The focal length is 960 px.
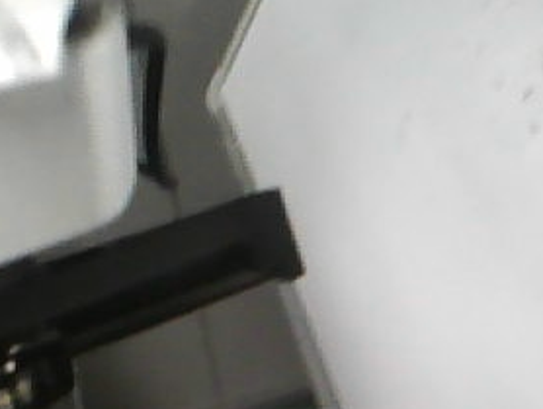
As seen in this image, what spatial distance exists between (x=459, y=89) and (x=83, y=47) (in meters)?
0.456

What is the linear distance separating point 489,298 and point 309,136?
0.766 feet

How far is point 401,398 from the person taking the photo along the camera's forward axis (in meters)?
0.551

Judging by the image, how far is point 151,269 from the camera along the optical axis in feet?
0.599

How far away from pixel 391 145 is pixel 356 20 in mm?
107

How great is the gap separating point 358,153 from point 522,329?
0.195 meters

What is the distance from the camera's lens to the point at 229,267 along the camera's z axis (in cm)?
19.6

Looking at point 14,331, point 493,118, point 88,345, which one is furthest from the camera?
point 493,118

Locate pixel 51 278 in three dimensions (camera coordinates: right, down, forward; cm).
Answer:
(-3.9, 1.3, 17.2)

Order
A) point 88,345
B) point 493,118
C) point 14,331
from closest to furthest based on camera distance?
point 14,331 < point 88,345 < point 493,118

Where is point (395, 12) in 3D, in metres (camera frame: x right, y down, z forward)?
(0.079, -0.122, 0.614)

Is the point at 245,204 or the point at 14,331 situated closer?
the point at 14,331

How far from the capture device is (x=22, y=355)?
0.179 metres

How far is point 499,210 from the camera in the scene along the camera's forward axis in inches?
19.69

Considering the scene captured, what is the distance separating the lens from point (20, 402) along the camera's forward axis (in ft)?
0.569

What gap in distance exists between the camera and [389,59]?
61.3cm

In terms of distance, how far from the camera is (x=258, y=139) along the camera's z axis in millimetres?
766

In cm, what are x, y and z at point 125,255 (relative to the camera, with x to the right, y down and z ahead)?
(-2.8, 1.0, 18.2)

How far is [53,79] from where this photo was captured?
10.5 cm

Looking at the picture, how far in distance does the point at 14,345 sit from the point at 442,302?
383 millimetres

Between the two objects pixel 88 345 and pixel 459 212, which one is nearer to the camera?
pixel 88 345

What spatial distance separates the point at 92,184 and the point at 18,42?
20mm
